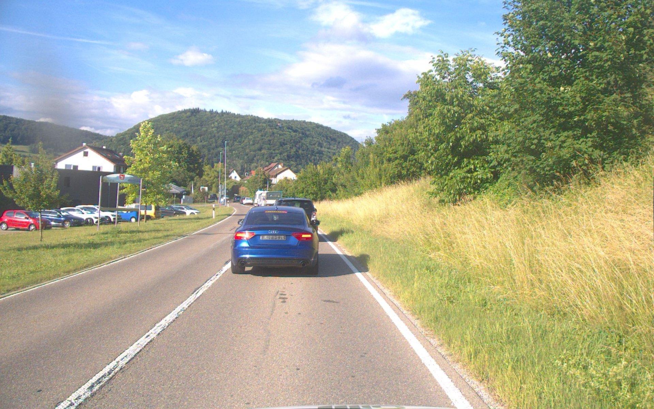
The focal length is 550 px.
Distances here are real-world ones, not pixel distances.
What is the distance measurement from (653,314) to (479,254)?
4891mm

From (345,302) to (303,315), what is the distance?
44.7 inches

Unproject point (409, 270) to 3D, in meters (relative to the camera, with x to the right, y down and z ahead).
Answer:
(1.53, 1.30, 10.88)

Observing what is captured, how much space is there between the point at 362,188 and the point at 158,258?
35.2 m

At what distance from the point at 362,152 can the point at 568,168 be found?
35.5 m

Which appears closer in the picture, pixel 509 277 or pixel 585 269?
pixel 585 269

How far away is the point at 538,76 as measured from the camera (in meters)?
14.9

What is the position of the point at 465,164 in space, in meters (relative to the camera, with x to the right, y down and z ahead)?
(5.45, -1.43, 22.50)

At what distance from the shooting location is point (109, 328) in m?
6.49

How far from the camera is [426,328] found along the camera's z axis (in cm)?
681

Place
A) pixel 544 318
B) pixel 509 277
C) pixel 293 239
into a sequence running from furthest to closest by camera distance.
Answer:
1. pixel 293 239
2. pixel 509 277
3. pixel 544 318

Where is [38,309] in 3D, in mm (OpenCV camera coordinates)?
(-3961, 1397, 7405)

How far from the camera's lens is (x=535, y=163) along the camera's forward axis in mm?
14439

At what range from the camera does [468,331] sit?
6.03 meters

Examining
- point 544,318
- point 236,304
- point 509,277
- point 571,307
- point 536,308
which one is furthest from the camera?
point 509,277

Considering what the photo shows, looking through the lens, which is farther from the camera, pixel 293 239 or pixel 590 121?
pixel 590 121

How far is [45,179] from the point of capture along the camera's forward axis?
2628 centimetres

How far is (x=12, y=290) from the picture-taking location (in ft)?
30.7

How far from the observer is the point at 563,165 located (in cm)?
1437

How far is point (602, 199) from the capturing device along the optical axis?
11777 mm

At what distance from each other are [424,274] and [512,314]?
3.68m

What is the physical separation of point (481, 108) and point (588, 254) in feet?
46.4
